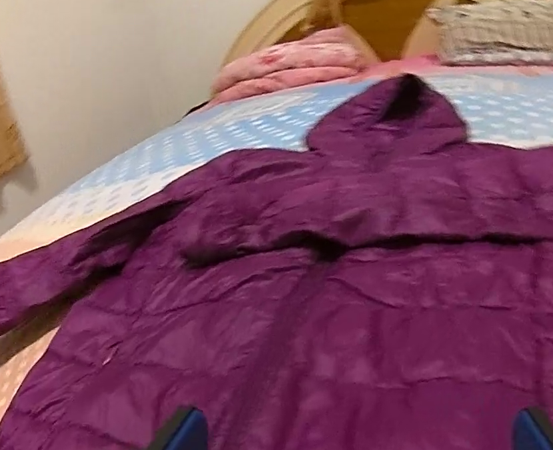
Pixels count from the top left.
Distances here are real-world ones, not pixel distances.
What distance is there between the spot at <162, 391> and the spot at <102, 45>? about 236.1cm
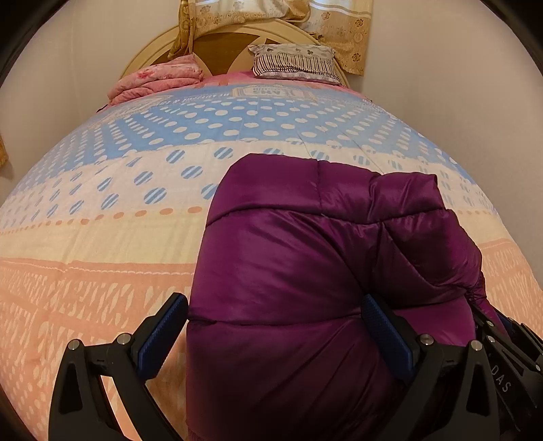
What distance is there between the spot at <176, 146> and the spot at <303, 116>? about 29.7cm
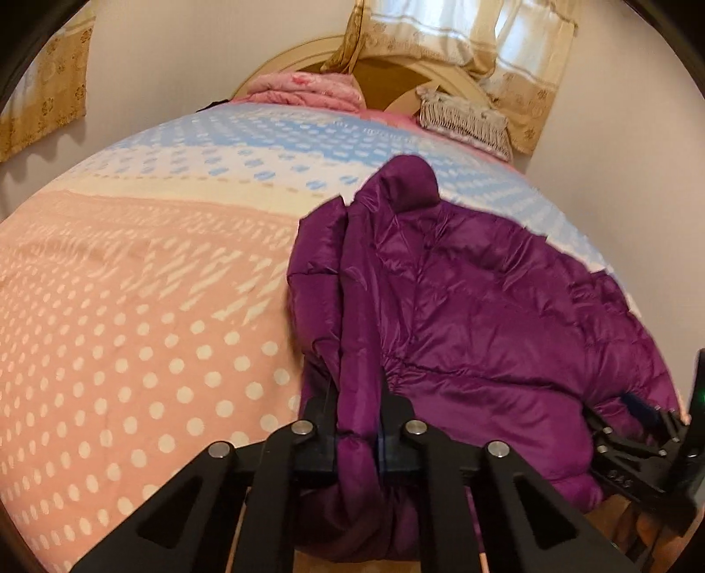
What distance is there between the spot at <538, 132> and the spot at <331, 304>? about 201.5cm
